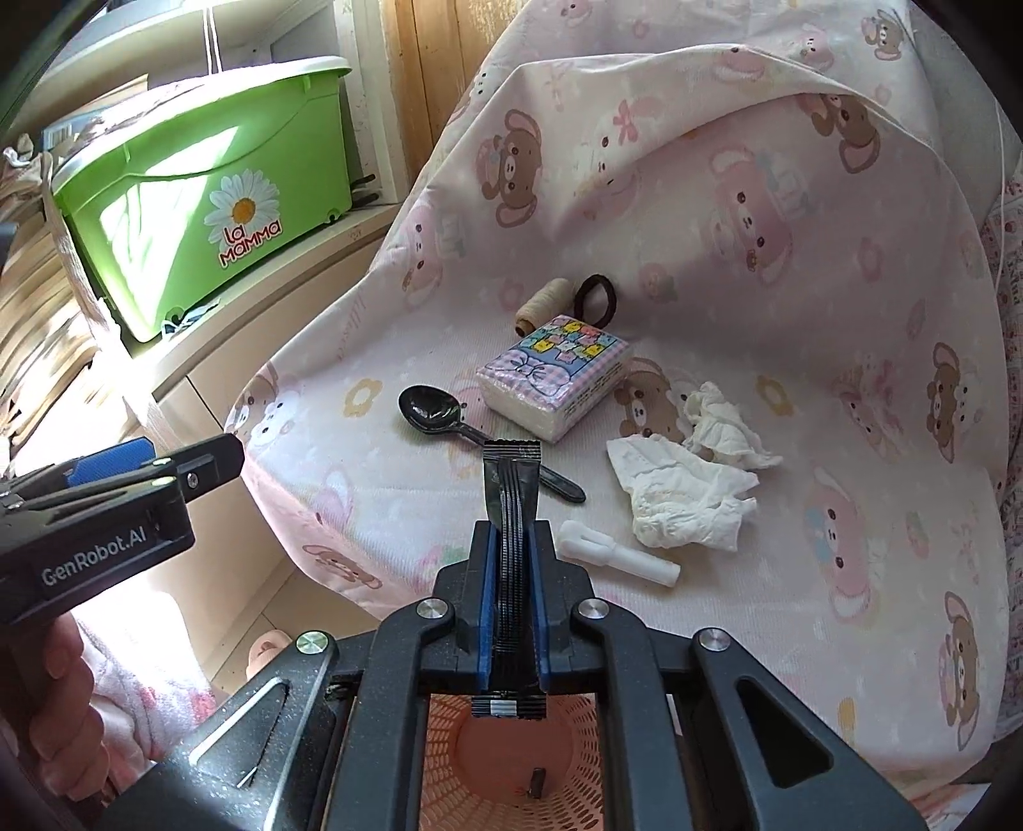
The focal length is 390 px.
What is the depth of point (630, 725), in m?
0.046
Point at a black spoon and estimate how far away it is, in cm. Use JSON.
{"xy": [431, 411], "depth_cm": 21.4}
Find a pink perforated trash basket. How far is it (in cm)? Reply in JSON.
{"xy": [477, 766], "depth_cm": 38.2}
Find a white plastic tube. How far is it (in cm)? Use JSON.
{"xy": [580, 543], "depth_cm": 15.2}
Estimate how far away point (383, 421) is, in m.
0.223
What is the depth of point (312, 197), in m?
0.447
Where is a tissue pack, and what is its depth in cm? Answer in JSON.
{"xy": [562, 367], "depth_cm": 19.6}
